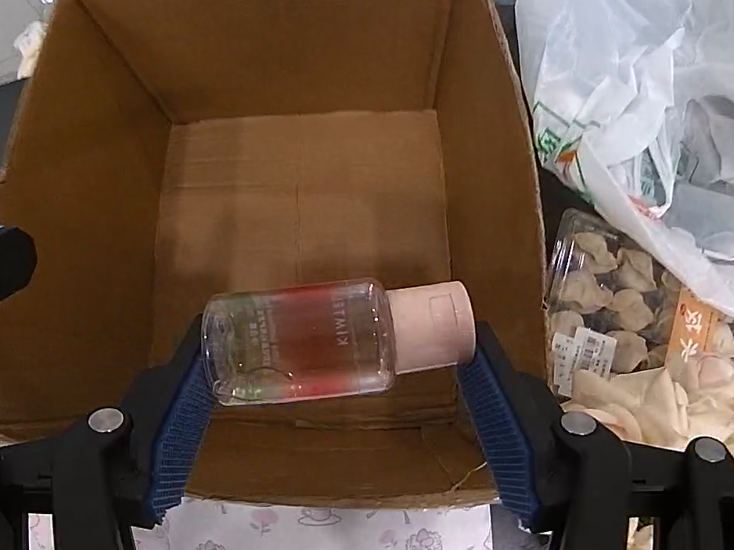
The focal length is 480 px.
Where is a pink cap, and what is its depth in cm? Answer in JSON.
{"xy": [434, 324], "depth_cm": 10.1}
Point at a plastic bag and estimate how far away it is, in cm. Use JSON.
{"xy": [690, 98], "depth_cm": 36.9}
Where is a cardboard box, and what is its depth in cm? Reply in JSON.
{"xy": [299, 112], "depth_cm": 44.4}
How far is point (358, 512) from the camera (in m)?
0.343
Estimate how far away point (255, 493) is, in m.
0.168
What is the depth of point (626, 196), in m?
0.319
